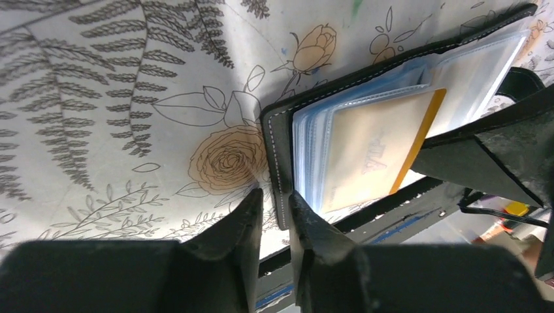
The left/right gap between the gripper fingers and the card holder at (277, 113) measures 0.2 cm right.
